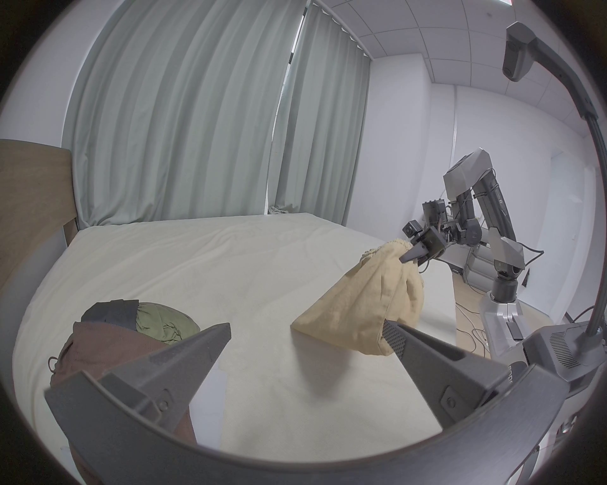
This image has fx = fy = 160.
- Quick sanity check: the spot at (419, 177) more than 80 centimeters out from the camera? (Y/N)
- Y
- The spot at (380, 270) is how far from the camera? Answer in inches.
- 9.4 inches
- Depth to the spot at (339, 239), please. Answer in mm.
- 1069 millimeters
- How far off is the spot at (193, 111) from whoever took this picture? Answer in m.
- 0.754 meters
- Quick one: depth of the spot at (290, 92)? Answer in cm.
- 111.8 centimeters
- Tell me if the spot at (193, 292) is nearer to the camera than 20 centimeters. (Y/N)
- N
